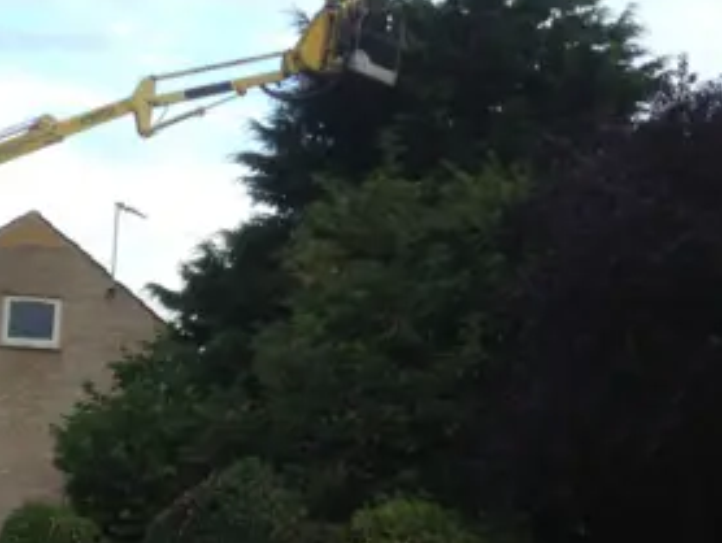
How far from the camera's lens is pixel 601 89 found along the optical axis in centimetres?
2190

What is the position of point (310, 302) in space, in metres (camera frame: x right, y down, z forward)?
(-0.56, 0.35, 18.78)

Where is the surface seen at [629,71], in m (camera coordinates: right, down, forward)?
(3.50, -2.60, 22.00)

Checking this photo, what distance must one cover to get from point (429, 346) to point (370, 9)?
259 inches

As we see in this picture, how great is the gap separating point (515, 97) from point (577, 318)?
27.0 feet

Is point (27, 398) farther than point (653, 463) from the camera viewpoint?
Yes

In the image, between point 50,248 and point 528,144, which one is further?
point 50,248

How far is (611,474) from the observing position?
14621mm

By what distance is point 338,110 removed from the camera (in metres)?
23.2

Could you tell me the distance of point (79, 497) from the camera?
21.2 meters

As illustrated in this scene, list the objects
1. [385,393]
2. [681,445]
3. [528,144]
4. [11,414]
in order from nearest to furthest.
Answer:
[681,445] < [385,393] < [528,144] < [11,414]

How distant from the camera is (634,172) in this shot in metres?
14.3

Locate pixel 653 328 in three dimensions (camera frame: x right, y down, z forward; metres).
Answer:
(2.39, 0.47, 13.79)

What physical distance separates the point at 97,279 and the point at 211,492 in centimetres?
2197

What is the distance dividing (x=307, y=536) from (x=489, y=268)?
3.42 metres

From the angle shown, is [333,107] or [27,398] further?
[27,398]

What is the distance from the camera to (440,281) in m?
17.2

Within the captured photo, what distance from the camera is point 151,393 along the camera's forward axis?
72.6ft

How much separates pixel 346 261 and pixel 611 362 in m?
5.56

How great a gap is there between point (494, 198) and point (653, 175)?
139 inches

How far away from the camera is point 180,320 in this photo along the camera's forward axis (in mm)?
23928

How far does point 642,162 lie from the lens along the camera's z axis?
1435 cm

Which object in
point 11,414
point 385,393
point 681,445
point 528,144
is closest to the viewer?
point 681,445
